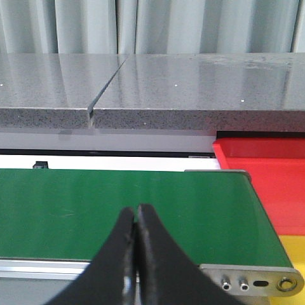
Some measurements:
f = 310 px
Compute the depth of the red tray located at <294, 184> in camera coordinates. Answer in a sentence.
The red tray located at <294, 184> has a depth from the camera of 19.8 in.

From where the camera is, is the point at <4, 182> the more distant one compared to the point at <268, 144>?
nope

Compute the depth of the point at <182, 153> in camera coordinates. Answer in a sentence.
The z-distance from the camera to the point at <182, 153> is 23.2 in.

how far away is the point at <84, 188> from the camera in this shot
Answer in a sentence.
Measured from the camera, the point at <84, 188> is 14.0 in away.

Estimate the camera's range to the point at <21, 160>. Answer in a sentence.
From the lens, the point at <21, 160> is about 22.1 in away.

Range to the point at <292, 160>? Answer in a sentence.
From the look of it, the point at <292, 160> is 22.3 in from the camera.

